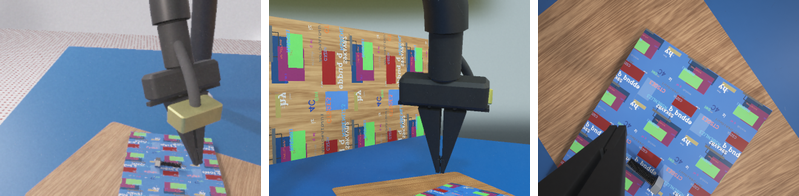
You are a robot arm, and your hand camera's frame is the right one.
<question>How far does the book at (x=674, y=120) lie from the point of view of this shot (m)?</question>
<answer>0.146 m.</answer>
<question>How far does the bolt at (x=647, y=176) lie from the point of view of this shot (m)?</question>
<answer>0.138 m.</answer>
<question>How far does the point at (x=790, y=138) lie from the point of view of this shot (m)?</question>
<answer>0.148 m.</answer>
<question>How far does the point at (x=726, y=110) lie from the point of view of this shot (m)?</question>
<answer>0.141 m.</answer>
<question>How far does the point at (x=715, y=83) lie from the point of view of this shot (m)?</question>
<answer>0.141 m.</answer>
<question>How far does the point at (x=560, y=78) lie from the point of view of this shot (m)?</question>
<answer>0.167 m.</answer>
